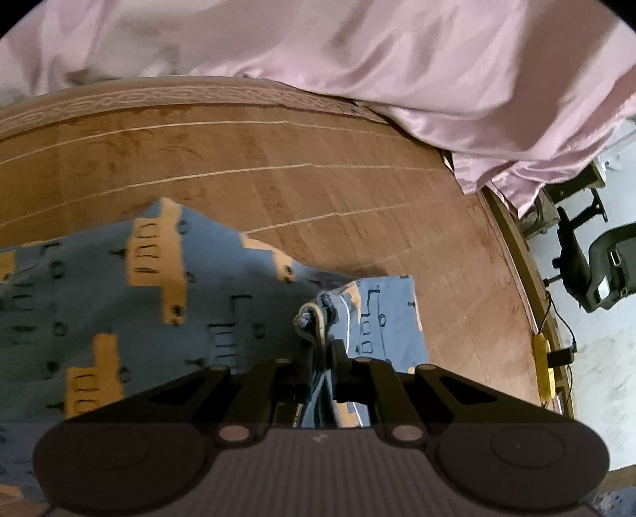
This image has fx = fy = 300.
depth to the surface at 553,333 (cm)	59.0
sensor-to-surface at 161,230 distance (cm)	17.9
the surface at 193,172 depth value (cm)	22.0
